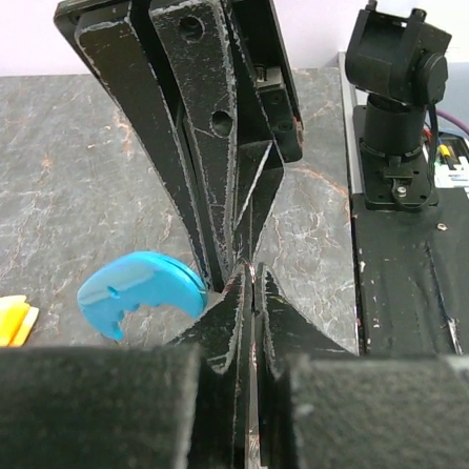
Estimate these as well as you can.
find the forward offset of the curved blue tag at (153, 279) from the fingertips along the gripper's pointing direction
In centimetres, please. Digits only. 0.9
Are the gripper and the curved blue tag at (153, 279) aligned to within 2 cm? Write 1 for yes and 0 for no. 0
